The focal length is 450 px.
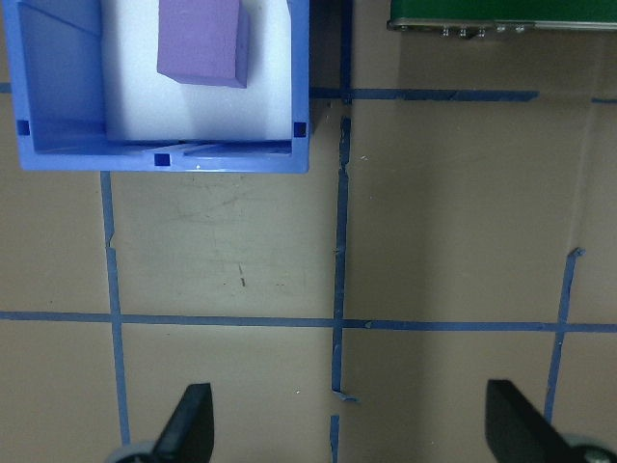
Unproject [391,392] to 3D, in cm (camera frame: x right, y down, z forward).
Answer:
(9.0, 18.1, 50.5)

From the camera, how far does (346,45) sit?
16.45 inches

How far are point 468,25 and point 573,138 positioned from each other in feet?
0.560

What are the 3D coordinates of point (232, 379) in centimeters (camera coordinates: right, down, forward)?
(-9.0, 16.8, 50.6)

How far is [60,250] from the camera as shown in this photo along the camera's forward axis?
475 mm

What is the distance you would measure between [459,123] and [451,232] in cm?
10.9

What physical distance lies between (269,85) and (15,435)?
510mm

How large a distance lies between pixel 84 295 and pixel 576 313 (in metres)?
0.533

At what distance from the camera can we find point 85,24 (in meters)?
0.368

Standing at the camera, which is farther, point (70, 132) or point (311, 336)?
point (311, 336)

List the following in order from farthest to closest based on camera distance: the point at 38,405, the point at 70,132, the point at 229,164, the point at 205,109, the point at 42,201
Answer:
the point at 38,405 > the point at 42,201 > the point at 205,109 > the point at 70,132 > the point at 229,164

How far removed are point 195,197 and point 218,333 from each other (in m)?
0.153

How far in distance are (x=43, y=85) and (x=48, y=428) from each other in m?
0.415

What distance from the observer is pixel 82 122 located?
374 mm

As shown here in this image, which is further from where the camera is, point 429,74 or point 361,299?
point 361,299

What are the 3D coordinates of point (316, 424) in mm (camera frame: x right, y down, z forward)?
(5, 224, 518)

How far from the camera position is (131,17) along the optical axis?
39.0cm

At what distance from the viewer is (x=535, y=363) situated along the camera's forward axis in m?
0.492

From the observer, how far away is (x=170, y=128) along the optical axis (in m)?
0.410

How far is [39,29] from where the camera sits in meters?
0.316

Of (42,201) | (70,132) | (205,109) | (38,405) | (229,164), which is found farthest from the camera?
(38,405)

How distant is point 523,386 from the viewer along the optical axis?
0.499 metres
